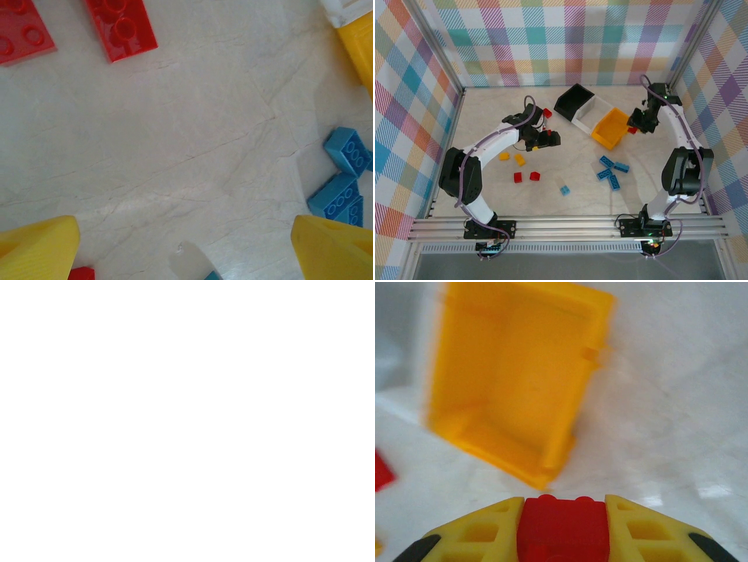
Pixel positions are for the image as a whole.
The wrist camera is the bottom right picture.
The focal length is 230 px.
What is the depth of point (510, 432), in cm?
25.8
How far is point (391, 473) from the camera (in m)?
0.349
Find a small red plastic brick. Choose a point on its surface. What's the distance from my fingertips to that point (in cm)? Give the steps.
Where the fingertips would meet: pixel (562, 509), depth ≈ 9.3 cm
Small red plastic brick: pixel (562, 530), depth ≈ 7.0 cm
Ahead = object depth − fingertip depth = 7.0 − 9.3 = -2.3 cm
Right of the fingertips ≈ 0.0 cm
Down from the fingertips ≈ -0.2 cm
Total distance = √(ahead² + right² + down²) = √((-2.3)² + 0.0² + (-0.2)²) = 2.3 cm
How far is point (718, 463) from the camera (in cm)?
20.0
